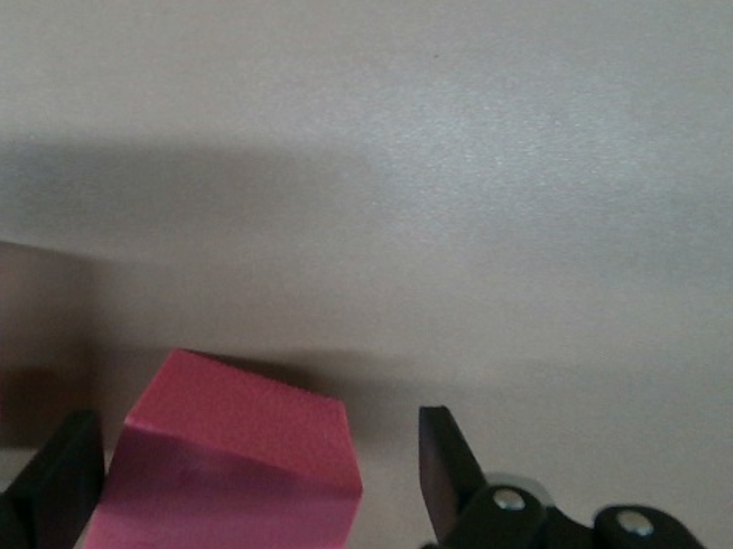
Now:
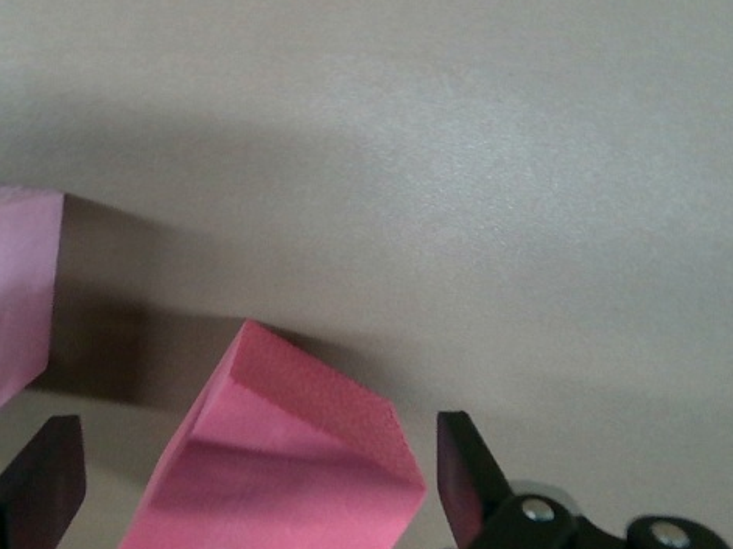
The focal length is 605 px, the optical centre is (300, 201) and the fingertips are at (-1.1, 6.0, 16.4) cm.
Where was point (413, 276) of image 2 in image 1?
[364, 277]
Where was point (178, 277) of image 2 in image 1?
[123, 311]
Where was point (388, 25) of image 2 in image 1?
[302, 22]
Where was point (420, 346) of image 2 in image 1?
[384, 347]
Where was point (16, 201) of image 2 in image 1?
out of view
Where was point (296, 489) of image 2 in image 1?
[224, 509]
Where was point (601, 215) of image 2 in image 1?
[551, 188]
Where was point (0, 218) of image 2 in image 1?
out of view
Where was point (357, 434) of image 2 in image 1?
[283, 448]
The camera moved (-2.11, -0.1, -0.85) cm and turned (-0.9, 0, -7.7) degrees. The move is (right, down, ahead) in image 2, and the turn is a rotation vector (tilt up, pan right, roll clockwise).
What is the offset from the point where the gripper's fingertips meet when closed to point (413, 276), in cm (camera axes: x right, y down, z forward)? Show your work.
Match in image 1: (364, 277)
Lens distortion: small
With the camera's turn undone = (364, 277) rotated by (0.9, 0, 7.7) degrees = (354, 275)
Parallax in x = 354 - 413 = -59 px
Pixels from centre = 354 - 300 = 54 px
Depth = (focal length · move right - pixels from centre · move ahead) / parallax = (605 · (-2.11) - 54 · (-0.85)) / (-59) = (-1276.55 - (-45.9)) / (-59) = -1230.65 / (-59) = 20.9 cm
Right of the camera = (x - centre x) · depth / focal length = (413 - 300) · 20.9 / 605 = 3.9 cm
Down from the camera = (y - centre y) · depth / focal length = (276 - 201) · 20.9 / 605 = 2.6 cm
Offset = (right, down, depth) - fingertips = (3.9, 2.6, 20.9) - (-1.1, 6.0, 16.4) = (5.0, -3.4, 4.5) cm
If I closed now, would that point be between the fingertips? no
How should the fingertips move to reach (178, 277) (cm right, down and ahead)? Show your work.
Match in image 1: (123, 311)
Lens distortion: small
With the camera's turn undone = (123, 311) rotated by (0.9, 0, 7.7) degrees = (111, 277)
Parallax in x = 111 - 178 = -67 px
Pixels from centre = 111 - 300 = -189 px
Depth = (focal length · move right - pixels from centre · move ahead) / parallax = (605 · (-2.11) - (-189) · (-0.85)) / (-67) = (-1276.55 - 160.65) / (-67) = -1437.2 / (-67) = 21.5 cm
Right of the camera = (x - centre x) · depth / focal length = (178 - 300) · 21.5 / 605 = -4.3 cm
Down from the camera = (y - centre y) · depth / focal length = (277 - 201) · 21.5 / 605 = 2.7 cm
Offset = (right, down, depth) - fingertips = (-4.3, 2.7, 21.5) - (-1.1, 6.0, 16.4) = (-3.2, -3.3, 5.1) cm
If I closed now, would that point be between the fingertips? no
